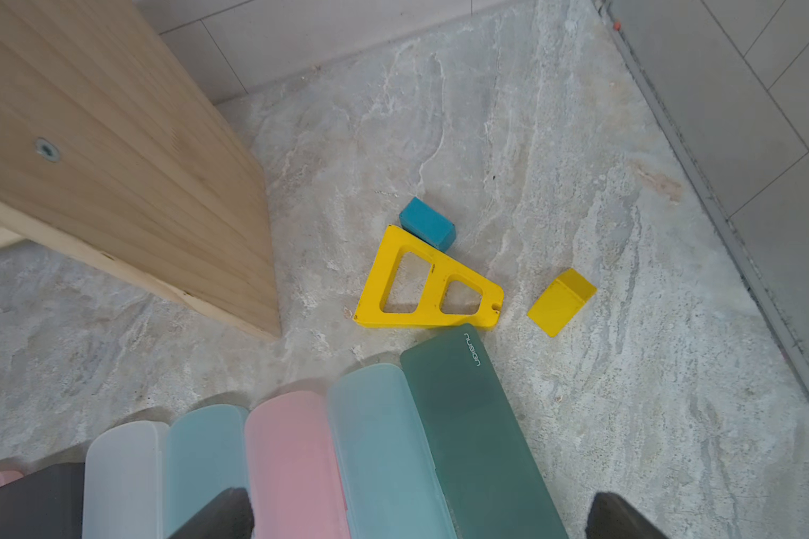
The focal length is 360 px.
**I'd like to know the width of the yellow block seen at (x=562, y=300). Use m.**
0.03 metres

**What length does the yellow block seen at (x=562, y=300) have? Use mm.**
54 millimetres

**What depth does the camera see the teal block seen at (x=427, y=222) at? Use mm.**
334 millimetres

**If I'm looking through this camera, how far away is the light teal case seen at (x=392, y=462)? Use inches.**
11 inches

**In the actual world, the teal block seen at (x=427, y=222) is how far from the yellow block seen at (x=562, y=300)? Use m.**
0.14 metres

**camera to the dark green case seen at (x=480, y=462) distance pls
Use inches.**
11 inches

